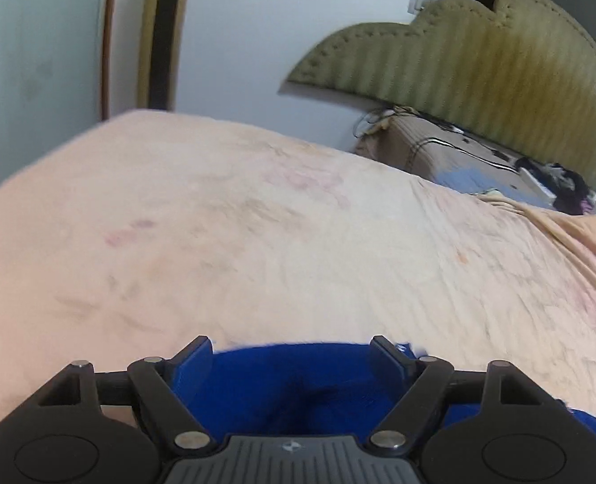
Operator: How far does point (411, 364) lie from the point of view of this shot in centimeters? Round it. Leave out the unit.
Robot: 10
Operator: Seen from the camera, which is farther off, point (329, 314) or point (284, 413)?
Robot: point (329, 314)
Operator: closer one? point (381, 367) / point (504, 216)
Robot: point (381, 367)
